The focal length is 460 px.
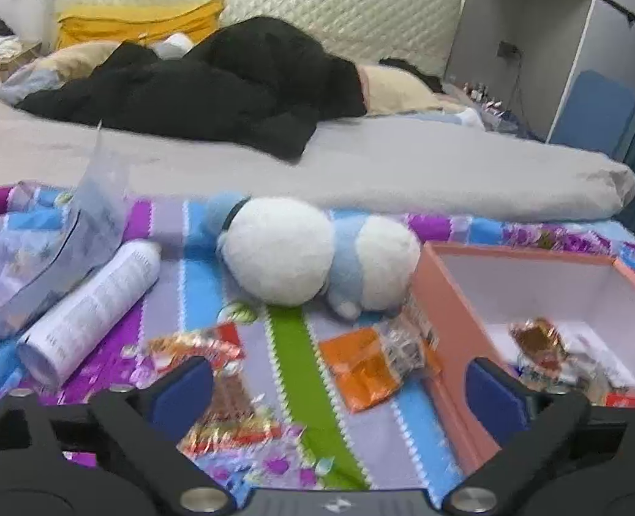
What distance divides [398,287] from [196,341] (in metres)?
0.232

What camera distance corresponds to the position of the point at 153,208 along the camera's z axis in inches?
22.29

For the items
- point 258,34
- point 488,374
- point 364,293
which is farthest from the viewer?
point 258,34

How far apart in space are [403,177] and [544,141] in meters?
1.567

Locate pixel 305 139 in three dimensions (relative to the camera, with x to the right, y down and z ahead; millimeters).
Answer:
(-24, -222, 838)

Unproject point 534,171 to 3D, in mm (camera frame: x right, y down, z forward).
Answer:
(511, -205, 986)

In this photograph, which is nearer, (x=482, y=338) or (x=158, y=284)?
(x=482, y=338)

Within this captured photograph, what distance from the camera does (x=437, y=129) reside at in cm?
107.8

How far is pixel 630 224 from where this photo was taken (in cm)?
224.3

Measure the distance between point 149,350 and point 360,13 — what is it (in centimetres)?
183.8

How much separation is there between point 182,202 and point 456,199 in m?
0.459

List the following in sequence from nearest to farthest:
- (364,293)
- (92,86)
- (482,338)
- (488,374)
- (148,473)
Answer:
1. (148,473)
2. (488,374)
3. (482,338)
4. (364,293)
5. (92,86)

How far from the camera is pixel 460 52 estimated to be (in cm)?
206.0

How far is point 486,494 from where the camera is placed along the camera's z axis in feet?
0.197

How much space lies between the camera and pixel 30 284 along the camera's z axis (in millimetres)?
354

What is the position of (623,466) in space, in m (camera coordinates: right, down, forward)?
(0.051, 0.035, 0.058)

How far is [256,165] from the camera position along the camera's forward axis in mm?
750

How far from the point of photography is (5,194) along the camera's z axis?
509mm

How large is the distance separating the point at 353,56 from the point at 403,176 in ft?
4.398

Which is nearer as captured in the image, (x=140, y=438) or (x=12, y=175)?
(x=140, y=438)

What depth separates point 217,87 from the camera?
77.3cm

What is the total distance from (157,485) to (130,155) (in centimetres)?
68.3
